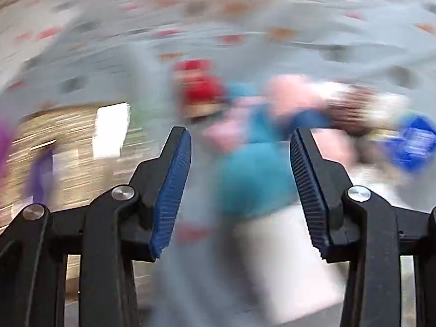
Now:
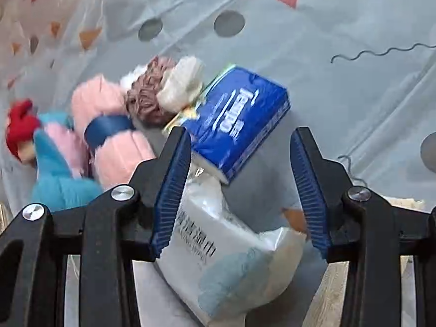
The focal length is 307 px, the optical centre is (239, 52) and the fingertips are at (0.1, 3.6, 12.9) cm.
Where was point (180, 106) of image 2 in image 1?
[379, 125]
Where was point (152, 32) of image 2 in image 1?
[334, 55]
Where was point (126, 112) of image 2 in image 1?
[327, 114]
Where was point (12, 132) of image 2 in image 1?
[194, 84]
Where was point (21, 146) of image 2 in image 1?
[194, 101]
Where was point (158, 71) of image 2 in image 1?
[365, 93]
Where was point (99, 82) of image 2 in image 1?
[300, 79]
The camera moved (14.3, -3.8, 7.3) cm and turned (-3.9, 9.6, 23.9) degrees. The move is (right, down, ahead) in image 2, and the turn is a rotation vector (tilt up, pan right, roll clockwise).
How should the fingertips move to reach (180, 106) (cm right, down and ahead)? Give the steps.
In image 1: (379, 125)
Lens distortion: too large to triangulate
Depth ≈ 21.0 cm
Right of the camera ≈ -4.2 cm
Down from the camera ≈ 3.7 cm
Offset = (right, down, depth) − fingertips = (-4.2, 3.7, 21.0) − (0.1, 3.6, 12.9) = (-4.3, 0.1, 8.1) cm
Between the fingers? no
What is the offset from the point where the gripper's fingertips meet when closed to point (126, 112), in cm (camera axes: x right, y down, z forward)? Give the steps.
In image 1: (327, 114)
Lens distortion: small
With the camera's turn undone = (327, 114) rotated by (3.9, -9.6, -23.9) degrees = (287, 62)
Parallax in x = 287 − 126 = 161 px
Pixels from centre = 287 − 239 = 48 px
Depth = (focal length × move right − pixels from centre × move ahead) / parallax = (307 × 14.3 − 48 × 7.3) / 161 = (4390.1 − 350.4) / 161 = 4039.7 / 161 = 25.1 cm
Right of the camera ≈ -9.8 cm
Down from the camera ≈ 5.2 cm
Offset = (right, down, depth) − fingertips = (-9.8, 5.2, 25.1) − (0.1, 3.6, 12.9) = (-9.9, 1.6, 12.2) cm
Between the fingers? no
